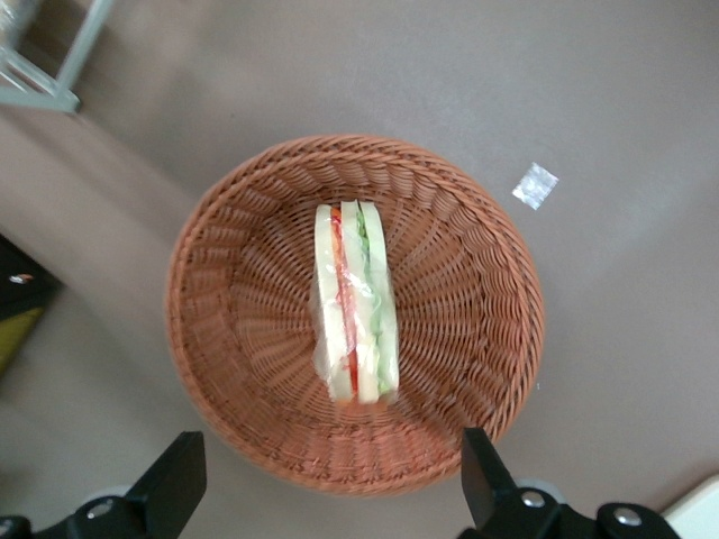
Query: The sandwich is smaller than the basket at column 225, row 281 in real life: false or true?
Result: true
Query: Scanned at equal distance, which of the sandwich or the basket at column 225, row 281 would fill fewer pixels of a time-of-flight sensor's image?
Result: the sandwich
